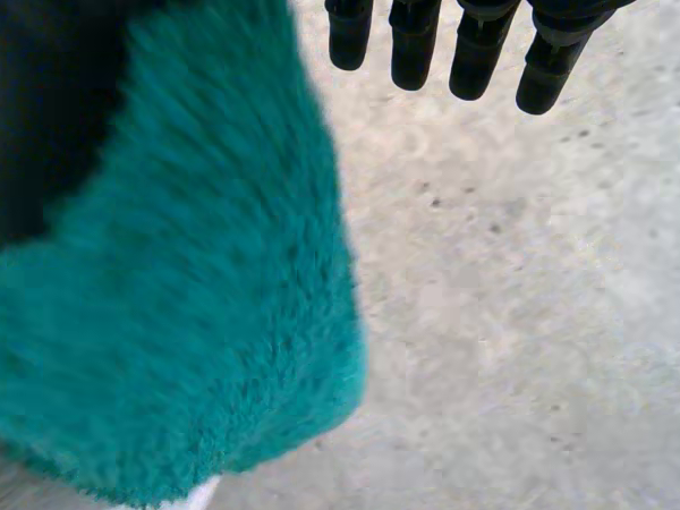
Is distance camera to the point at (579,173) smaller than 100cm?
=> Yes
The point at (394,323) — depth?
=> Approx. 53.5cm
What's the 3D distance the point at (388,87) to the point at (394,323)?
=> Approx. 27.4cm
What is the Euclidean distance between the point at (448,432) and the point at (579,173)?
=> Approx. 33.9cm
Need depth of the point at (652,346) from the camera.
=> Approx. 52.2cm
